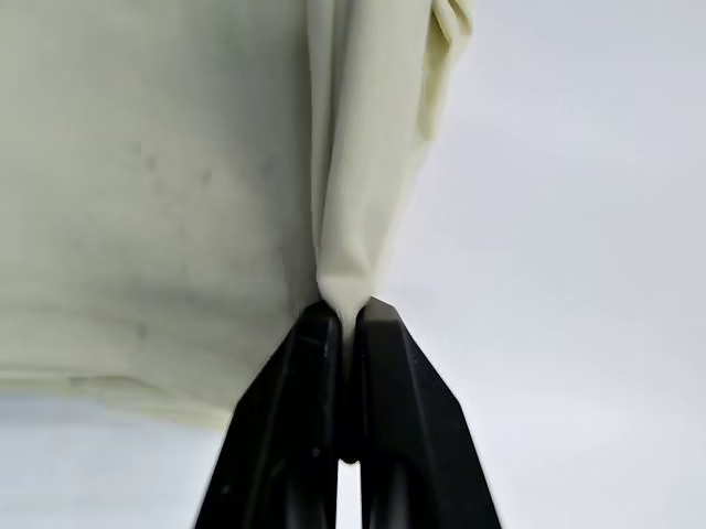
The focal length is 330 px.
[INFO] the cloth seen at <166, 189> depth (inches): 3.6
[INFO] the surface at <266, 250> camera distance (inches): 3.7
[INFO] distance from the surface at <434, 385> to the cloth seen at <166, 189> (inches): 3.4
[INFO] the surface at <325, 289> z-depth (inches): 3.0
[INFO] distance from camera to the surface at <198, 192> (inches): 3.7
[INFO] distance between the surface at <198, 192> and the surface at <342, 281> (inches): 2.0
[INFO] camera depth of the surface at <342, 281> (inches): 3.0
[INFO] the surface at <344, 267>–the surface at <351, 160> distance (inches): 1.0
